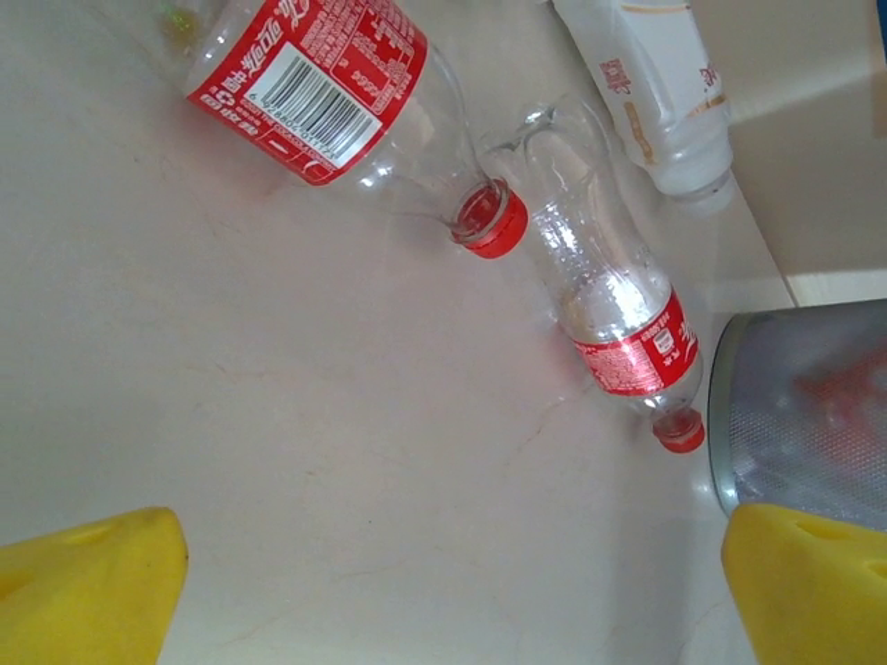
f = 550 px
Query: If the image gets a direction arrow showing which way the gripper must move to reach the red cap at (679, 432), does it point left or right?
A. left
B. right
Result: B. right
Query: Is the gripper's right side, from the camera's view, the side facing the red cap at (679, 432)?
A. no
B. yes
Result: B. yes
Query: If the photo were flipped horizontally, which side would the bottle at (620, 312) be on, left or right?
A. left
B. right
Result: A. left
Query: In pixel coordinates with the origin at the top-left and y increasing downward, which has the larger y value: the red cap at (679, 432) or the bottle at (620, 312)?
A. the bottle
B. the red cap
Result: B. the red cap
